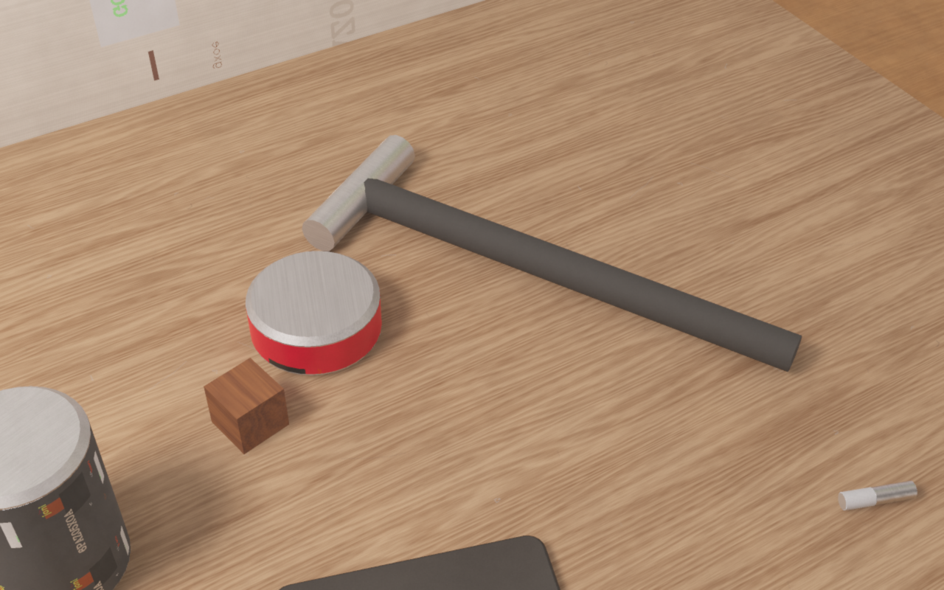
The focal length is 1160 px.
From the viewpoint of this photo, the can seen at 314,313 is 28.4 in away.
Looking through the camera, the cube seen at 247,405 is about 26.4 in away.
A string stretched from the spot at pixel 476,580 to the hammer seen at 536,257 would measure 9.5 in.
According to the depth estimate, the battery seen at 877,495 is 26.0 in from the camera.
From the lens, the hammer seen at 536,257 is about 30.7 in away.
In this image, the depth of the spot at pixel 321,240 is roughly 31.7 in.
